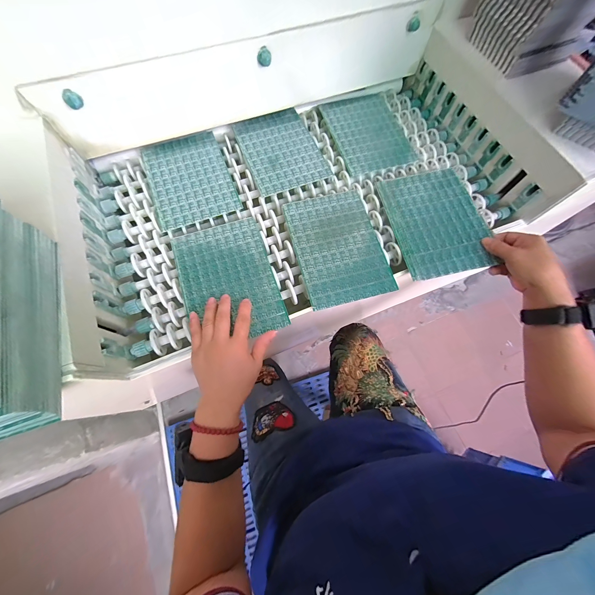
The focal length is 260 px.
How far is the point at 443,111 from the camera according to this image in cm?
54.5

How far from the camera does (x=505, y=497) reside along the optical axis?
19.8 centimetres

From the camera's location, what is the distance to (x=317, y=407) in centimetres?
119.5

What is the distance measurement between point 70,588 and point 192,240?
1.592 metres

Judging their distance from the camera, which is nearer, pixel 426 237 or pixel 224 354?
pixel 224 354

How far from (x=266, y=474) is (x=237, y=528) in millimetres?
173

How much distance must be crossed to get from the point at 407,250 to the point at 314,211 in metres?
0.169

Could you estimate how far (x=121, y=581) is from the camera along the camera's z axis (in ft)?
3.522

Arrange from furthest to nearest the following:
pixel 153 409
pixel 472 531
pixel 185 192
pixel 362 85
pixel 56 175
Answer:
pixel 153 409
pixel 362 85
pixel 185 192
pixel 56 175
pixel 472 531

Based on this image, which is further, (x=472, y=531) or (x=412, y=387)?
(x=412, y=387)

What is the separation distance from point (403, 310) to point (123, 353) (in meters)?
1.311

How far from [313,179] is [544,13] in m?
0.404

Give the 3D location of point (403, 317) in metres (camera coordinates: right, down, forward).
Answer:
(0.571, 0.108, 1.381)

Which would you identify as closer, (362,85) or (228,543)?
(228,543)

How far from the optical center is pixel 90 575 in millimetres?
1060

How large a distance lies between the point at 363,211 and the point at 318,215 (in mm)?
80

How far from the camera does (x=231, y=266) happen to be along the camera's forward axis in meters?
0.407

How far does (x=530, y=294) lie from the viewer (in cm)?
38.1

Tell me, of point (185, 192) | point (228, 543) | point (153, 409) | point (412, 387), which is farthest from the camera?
point (412, 387)

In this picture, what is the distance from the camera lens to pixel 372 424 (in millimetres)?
452

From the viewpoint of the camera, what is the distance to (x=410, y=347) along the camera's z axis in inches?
50.59

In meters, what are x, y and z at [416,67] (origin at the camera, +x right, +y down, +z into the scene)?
(0.255, -0.493, 0.551)

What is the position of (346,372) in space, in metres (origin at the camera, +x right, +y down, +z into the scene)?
(0.122, 0.186, 0.638)
